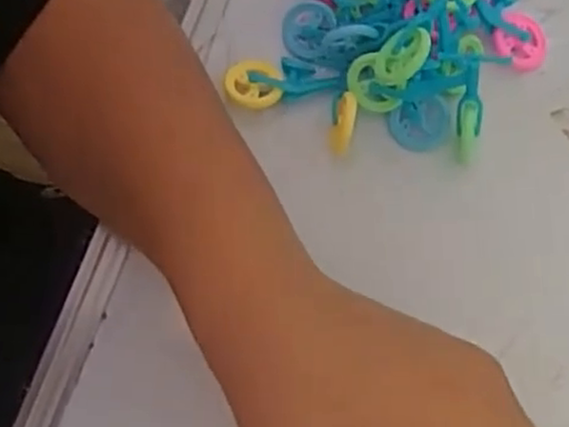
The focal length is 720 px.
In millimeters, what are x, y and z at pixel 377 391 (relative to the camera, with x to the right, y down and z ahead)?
(28, 53, 213)

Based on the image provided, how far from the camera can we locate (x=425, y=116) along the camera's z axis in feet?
1.124

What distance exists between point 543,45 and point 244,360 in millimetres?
243

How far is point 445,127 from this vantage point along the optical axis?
0.344 metres

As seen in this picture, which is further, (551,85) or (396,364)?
(551,85)

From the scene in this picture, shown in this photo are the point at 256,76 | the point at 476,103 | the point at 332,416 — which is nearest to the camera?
the point at 332,416

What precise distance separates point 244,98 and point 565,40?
6.74 inches

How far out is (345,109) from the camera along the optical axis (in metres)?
0.342

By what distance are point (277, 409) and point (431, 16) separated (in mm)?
190

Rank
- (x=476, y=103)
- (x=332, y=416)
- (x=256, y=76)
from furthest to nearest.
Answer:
1. (x=256, y=76)
2. (x=476, y=103)
3. (x=332, y=416)

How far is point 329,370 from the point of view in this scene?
8.50 inches

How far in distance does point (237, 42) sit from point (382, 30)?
0.255 feet

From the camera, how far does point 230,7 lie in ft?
1.230

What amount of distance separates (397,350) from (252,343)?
0.150 feet

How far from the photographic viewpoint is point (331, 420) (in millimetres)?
210

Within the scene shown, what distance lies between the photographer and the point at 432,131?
347 mm

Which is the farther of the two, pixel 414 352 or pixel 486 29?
pixel 486 29

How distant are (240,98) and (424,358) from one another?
179 millimetres

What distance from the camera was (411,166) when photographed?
0.373m

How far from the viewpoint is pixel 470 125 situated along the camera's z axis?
331 mm

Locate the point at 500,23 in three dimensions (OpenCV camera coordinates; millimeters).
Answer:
(110, -97, 356)

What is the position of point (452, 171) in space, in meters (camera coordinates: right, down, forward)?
(0.088, -0.022, 0.367)

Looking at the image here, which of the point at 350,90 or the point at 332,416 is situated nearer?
the point at 332,416
